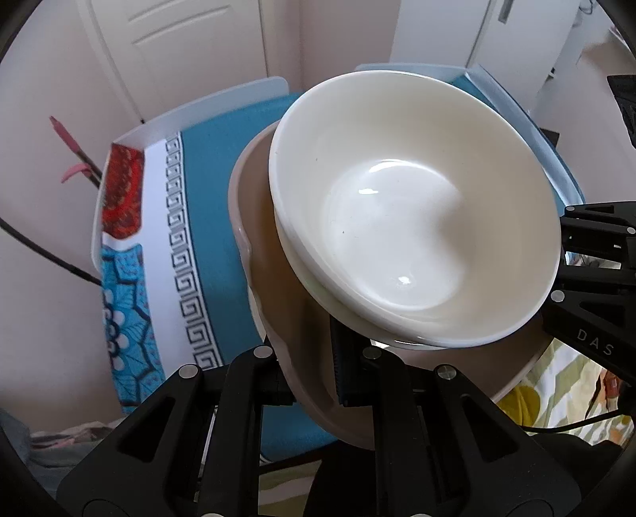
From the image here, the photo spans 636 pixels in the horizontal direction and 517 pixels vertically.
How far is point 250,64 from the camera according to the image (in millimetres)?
941

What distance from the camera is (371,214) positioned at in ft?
0.390

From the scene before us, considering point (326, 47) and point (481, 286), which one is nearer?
point (481, 286)

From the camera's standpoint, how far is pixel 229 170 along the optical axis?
273 millimetres

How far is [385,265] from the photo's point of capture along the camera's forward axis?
11.2 centimetres

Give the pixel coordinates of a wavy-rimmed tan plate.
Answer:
(273, 285)

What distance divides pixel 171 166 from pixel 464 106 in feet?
1.091

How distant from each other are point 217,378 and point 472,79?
60.6cm

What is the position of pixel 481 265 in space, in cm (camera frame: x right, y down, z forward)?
(8.1, 0.8, 10.3)

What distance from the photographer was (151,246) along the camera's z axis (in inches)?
8.94

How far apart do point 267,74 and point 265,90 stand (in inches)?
40.39

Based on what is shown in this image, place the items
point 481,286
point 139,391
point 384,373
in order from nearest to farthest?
point 384,373 → point 481,286 → point 139,391

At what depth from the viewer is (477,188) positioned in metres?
0.112

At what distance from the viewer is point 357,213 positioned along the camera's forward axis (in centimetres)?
11.9

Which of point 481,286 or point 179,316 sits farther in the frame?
point 179,316

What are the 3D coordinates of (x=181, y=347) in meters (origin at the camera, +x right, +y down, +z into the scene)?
(-0.126, 0.090, 0.186)

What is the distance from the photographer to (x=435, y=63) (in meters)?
0.461

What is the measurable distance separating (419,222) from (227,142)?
279 mm
